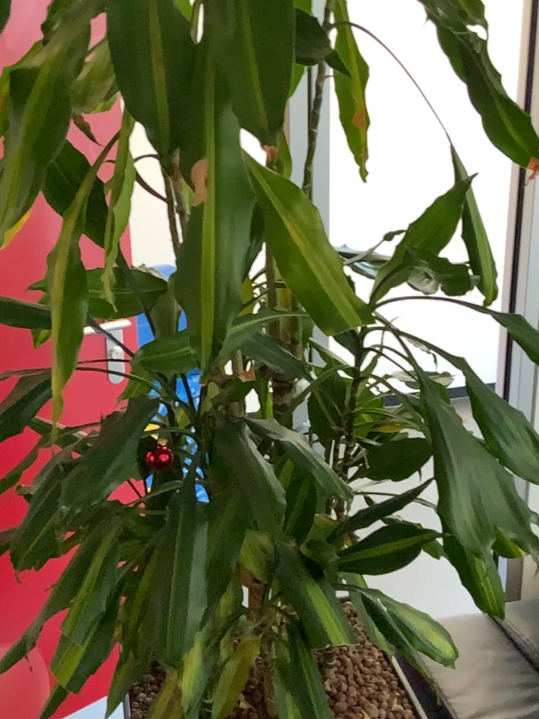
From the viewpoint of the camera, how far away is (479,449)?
0.98m

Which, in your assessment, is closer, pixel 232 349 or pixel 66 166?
pixel 66 166

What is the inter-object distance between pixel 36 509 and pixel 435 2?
0.65m

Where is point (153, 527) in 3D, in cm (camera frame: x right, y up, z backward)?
(-13, -19, -106)

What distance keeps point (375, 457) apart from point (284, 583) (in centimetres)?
24

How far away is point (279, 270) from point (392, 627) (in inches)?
17.1

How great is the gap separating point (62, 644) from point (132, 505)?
166 mm

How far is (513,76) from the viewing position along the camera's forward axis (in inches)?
69.5

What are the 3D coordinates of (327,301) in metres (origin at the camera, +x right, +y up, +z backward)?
(0.05, 0.05, -0.84)

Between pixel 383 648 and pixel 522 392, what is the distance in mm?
923

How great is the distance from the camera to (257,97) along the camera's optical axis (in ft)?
2.07

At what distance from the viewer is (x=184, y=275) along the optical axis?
0.84 meters

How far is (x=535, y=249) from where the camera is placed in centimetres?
176

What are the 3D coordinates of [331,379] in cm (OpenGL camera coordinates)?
(8, -3, -116)

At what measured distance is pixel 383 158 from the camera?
3.99m

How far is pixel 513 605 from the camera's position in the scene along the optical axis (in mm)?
1669

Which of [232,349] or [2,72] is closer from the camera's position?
[2,72]

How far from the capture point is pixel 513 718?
4.41ft

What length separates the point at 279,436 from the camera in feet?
3.37

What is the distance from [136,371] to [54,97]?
312 millimetres
